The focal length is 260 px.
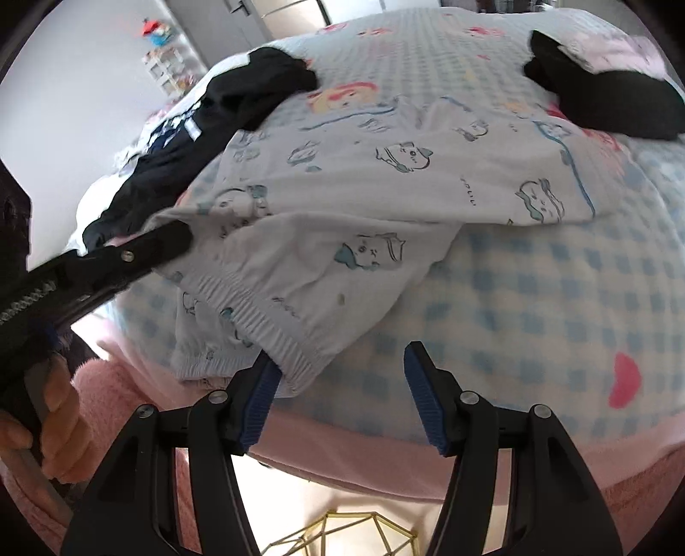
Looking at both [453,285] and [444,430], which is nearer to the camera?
[444,430]

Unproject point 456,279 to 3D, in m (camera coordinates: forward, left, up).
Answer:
(0.148, -0.070, -0.001)

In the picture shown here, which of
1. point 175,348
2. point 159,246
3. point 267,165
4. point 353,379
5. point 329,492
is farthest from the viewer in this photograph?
point 329,492

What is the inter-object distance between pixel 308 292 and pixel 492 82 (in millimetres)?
400

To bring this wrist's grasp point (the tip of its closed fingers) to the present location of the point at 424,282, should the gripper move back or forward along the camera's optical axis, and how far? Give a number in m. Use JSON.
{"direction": "forward", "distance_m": 0.027}

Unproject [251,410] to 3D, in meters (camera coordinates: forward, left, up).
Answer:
(0.074, 0.029, -0.043)

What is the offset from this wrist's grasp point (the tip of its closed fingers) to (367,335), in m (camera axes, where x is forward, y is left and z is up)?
(0.024, -0.014, 0.002)

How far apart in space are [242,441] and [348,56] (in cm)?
71.1

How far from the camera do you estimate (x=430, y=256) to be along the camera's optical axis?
0.15 metres

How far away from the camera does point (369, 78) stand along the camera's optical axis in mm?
351

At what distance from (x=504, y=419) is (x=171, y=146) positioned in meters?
0.59

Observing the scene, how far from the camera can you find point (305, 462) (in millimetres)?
147

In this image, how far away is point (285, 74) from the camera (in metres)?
0.37

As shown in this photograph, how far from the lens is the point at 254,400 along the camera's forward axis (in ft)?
0.26

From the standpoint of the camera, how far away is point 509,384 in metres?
0.11

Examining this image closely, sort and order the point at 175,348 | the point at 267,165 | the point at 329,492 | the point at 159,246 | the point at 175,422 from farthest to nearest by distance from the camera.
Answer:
the point at 329,492
the point at 267,165
the point at 175,348
the point at 159,246
the point at 175,422

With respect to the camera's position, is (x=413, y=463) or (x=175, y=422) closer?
(x=175, y=422)

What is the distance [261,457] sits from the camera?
171 mm

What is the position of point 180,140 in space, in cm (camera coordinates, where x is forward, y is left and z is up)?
(38.4, 30.9, 26.4)

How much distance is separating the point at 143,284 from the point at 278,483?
638 mm

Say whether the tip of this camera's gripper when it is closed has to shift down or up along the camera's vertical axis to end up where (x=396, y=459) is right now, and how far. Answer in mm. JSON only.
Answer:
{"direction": "down", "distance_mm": 68}

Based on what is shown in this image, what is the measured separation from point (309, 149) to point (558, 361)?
28.5cm

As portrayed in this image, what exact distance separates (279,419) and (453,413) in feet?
0.41

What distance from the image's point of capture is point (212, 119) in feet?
1.27

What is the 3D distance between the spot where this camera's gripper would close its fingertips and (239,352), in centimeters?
8.0

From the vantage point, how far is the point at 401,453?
4.85 inches

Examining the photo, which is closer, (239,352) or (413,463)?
(413,463)
